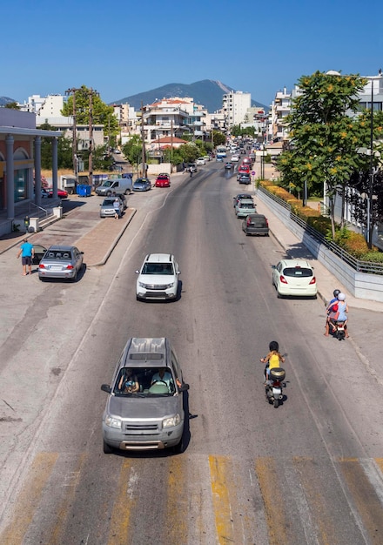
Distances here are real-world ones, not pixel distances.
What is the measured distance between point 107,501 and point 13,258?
23454mm

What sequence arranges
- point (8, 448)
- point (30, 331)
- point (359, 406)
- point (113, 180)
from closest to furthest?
1. point (8, 448)
2. point (359, 406)
3. point (30, 331)
4. point (113, 180)

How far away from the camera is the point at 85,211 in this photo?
2000 inches

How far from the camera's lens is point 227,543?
31.2ft

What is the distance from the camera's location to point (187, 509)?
10.4m

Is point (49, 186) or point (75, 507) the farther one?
point (49, 186)

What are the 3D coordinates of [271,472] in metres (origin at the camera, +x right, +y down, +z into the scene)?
(1.50, 3.77, 11.78)

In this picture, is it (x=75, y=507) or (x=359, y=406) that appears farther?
(x=359, y=406)

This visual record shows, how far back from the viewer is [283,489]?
1111 cm

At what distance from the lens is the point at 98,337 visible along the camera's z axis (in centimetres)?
2027

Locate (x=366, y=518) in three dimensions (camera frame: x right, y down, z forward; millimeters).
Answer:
(2873, 4048, 10266)

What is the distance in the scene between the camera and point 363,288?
25703 millimetres

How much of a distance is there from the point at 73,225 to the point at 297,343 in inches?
1046

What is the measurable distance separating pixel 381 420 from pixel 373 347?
5868 millimetres

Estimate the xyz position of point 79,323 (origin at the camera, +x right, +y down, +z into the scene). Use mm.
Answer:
(-3924, 1786, 21875)

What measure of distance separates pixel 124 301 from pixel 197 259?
371 inches

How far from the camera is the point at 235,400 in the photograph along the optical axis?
50.3 ft

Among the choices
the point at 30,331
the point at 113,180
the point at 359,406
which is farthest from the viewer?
the point at 113,180

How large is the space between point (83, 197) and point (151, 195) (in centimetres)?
721

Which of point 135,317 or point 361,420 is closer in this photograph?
point 361,420

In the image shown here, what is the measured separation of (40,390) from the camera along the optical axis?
15.9 meters

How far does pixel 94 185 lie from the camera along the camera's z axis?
237 ft

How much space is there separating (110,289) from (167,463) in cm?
1550
